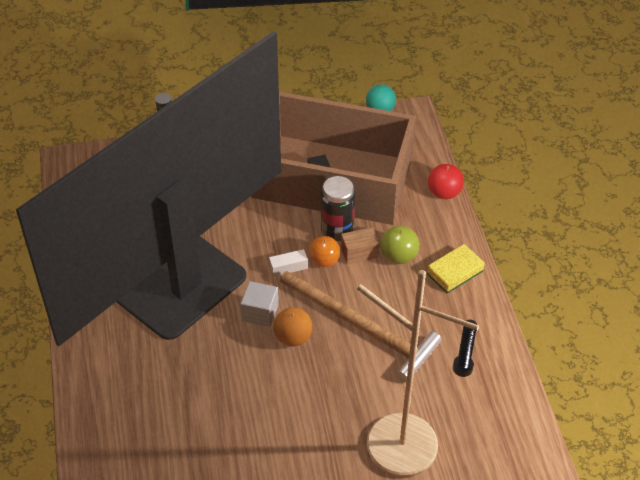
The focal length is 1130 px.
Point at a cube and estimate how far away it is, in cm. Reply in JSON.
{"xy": [259, 304], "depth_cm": 207.8}
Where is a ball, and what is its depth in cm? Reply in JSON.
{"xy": [381, 97], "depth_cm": 244.2}
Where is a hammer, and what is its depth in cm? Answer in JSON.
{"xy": [365, 324], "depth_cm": 208.9}
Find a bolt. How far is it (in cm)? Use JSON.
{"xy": [465, 352], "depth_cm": 166.0}
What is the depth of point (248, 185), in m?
2.17
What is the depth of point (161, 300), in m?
2.14
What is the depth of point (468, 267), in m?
2.17
